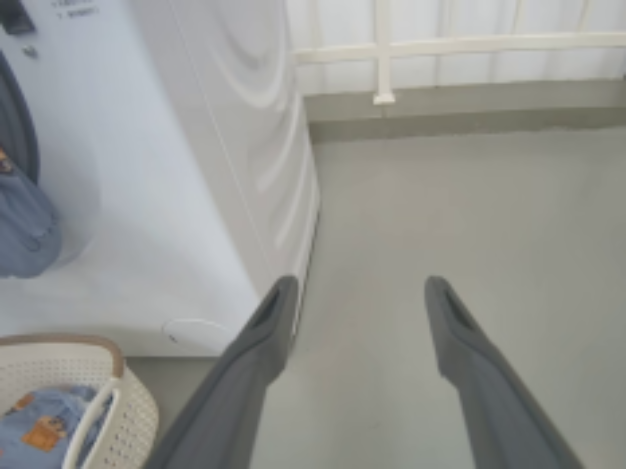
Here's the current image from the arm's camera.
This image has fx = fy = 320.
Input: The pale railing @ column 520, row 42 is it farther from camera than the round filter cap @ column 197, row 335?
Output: Yes
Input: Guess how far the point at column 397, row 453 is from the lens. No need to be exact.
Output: Around 37 centimeters
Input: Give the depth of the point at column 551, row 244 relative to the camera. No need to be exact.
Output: Around 55 centimeters
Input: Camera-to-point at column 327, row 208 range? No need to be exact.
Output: Around 74 centimeters
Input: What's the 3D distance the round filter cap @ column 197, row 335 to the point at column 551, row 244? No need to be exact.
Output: Around 62 centimeters
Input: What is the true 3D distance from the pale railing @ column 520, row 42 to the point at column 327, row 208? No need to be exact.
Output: Around 71 centimeters
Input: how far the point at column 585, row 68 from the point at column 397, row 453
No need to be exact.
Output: Around 121 centimeters
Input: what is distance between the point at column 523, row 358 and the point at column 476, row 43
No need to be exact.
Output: Around 83 centimeters
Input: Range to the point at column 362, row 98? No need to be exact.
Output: Around 102 centimeters
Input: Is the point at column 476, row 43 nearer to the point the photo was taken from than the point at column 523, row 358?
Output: No
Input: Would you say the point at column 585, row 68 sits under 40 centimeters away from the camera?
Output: No
